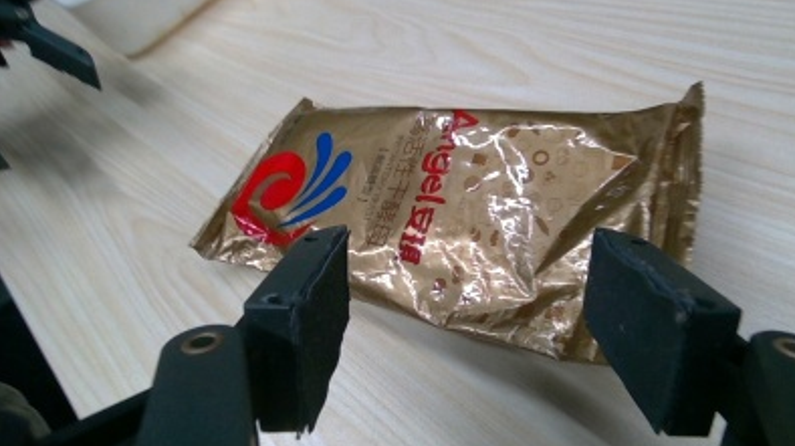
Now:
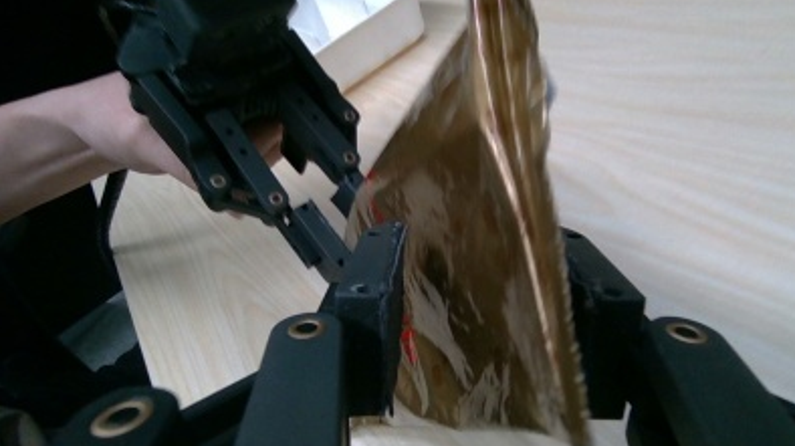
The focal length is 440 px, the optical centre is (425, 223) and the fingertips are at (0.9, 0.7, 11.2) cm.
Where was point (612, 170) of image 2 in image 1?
[526, 41]
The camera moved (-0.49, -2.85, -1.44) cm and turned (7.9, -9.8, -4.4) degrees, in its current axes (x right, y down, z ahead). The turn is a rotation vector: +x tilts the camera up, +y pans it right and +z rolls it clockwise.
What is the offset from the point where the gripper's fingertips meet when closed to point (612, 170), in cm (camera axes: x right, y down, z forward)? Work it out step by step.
Same point in image 1: (526, 41)
Lens distortion: small
Corrected for the turn = (526, 41) rotated by (-7.9, 9.8, 4.4) degrees = (614, 112)
Disparity in y = 112 − 170 = -58 px
Pixels from centre = 112 − 223 = -111 px
Depth = (focal length × move down − pixels from centre × move ahead) / disparity = (440 × (-2.85) − (-111) × (-1.44)) / (-58) = (-1254 − 159.84) / (-58) = -1413.84 / (-58) = 24.4 cm
Right of the camera = (x − centre x) × depth / focal length = (612 − 425) × 24.4 / 440 = 10.4 cm
Down from the camera = (y − centre y) × depth / focal length = (170 − 223) × 24.4 / 440 = -2.9 cm
From the fingertips = (right, down, depth) − fingertips = (10.4, -2.9, 24.4) − (0.9, 0.7, 11.2) = (9.5, -3.6, 13.2) cm
Between the fingers? no
